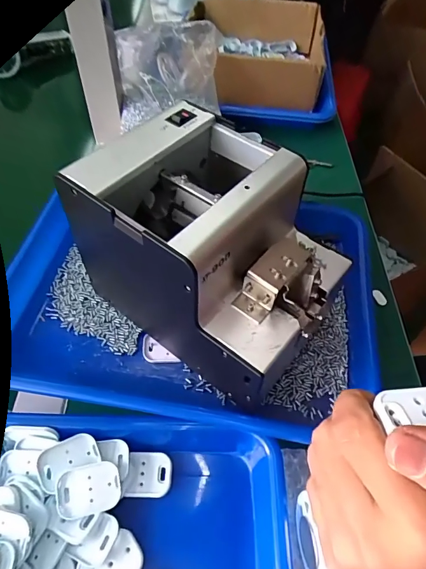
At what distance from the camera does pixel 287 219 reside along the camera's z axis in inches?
12.11

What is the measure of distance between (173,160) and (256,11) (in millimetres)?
461

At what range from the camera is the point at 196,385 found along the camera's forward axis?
0.327m

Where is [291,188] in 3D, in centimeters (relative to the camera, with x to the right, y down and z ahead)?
(5.5, -6.8, 27.7)

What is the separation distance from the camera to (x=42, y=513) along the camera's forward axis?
25.4 cm

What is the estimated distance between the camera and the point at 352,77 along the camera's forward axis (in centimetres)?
124.0

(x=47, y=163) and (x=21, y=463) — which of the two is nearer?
(x=21, y=463)

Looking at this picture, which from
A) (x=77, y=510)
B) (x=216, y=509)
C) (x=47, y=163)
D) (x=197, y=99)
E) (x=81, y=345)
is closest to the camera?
(x=77, y=510)

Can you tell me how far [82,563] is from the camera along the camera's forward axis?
24.8cm

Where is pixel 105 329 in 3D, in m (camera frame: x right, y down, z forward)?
(-0.096, 0.040, 0.353)

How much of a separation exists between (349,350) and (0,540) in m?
0.288

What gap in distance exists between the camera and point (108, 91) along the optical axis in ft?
1.539

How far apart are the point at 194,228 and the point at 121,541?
8.24 inches

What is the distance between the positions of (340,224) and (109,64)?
0.318 meters

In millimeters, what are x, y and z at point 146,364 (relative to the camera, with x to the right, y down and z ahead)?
(-57, 68, 336)

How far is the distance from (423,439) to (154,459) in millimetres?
197

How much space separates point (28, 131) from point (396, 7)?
1293 millimetres

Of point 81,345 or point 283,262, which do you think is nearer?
point 283,262

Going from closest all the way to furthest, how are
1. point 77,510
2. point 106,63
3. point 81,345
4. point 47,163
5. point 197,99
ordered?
1. point 77,510
2. point 81,345
3. point 106,63
4. point 197,99
5. point 47,163

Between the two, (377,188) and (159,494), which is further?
(377,188)

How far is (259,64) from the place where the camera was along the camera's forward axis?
0.492 m

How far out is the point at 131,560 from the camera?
25.4 centimetres

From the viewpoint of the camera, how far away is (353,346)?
1.147ft
